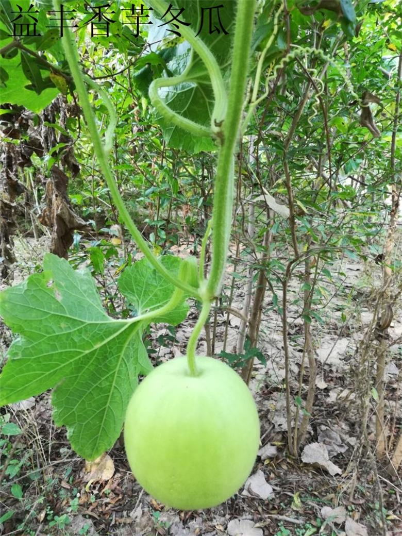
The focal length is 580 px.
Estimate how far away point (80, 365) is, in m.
0.847
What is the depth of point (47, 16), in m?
0.968
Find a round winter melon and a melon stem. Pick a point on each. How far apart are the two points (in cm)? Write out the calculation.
Round winter melon: at (191, 433), depth ≈ 62.0 cm
Melon stem: at (196, 336), depth ≈ 65.1 cm
Offset in the image plane ≈ 10.0 cm
Depth offset = 65.1 - 62.0 = 3.1 cm
Distance = √(offset in the image plane² + depth offset²) = √(10.0² + 3.1²) = 10.5 cm
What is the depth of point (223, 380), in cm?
65.4
